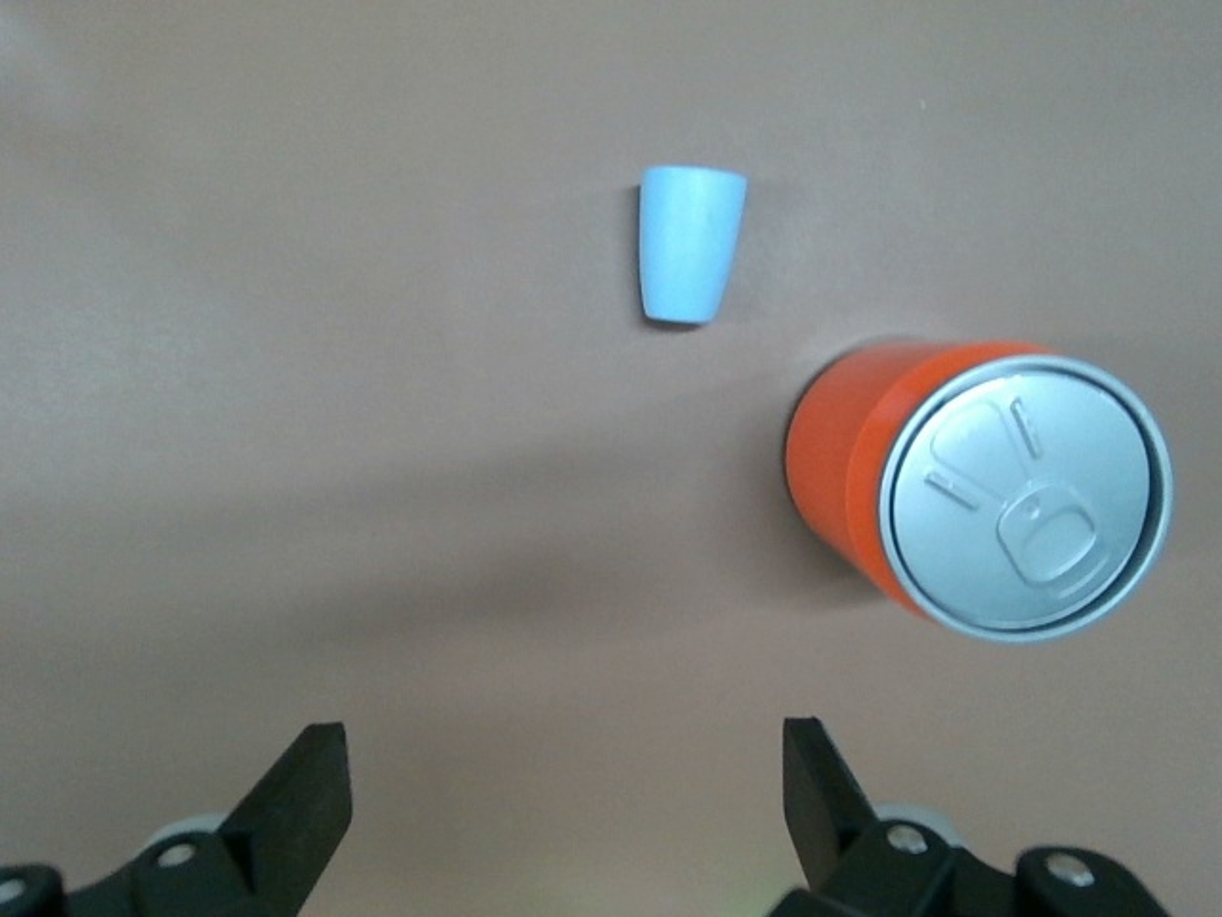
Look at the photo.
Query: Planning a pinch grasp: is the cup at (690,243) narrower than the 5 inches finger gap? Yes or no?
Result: yes
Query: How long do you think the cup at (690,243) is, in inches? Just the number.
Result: 4.6
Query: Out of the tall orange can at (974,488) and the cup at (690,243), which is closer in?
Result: tall orange can
